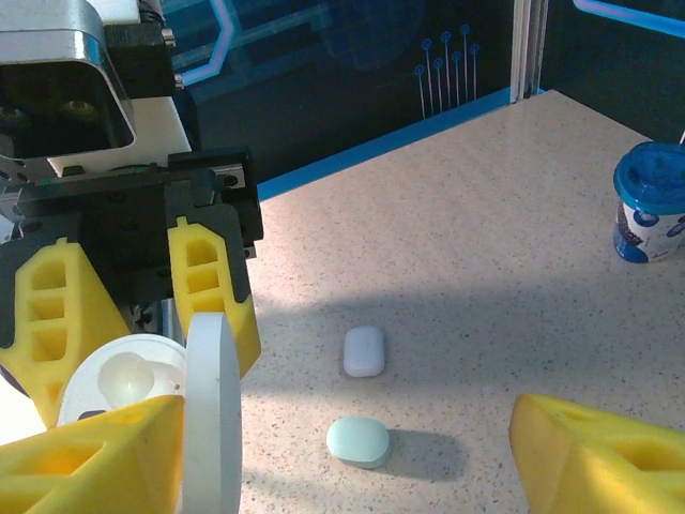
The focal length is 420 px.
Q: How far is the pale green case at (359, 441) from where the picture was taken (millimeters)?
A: 381 millimeters
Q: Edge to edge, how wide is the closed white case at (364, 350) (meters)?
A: 0.046 meters
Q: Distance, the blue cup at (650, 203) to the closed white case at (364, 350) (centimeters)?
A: 32.0 centimeters
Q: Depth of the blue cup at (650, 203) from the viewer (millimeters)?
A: 406 millimeters
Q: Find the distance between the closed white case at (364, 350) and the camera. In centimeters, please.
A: 45.3 centimeters
